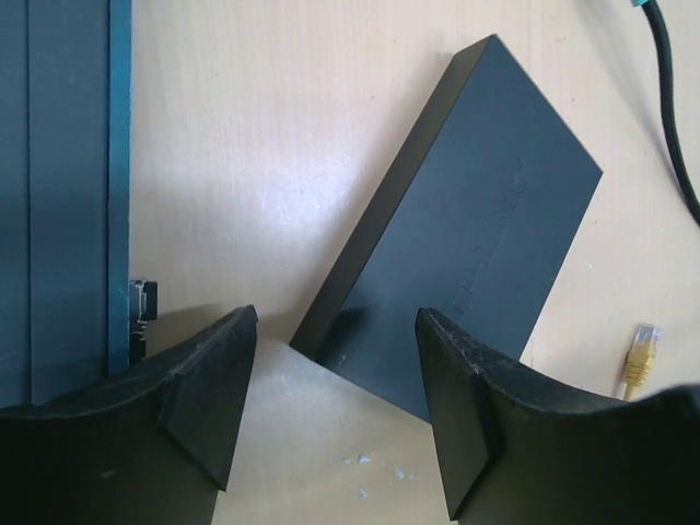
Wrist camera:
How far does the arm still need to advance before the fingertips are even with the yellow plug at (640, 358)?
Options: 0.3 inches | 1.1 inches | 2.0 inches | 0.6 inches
2.0 inches
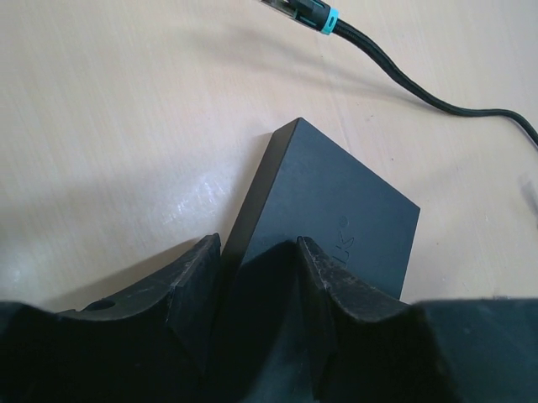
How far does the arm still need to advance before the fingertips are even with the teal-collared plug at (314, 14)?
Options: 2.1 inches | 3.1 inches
3.1 inches
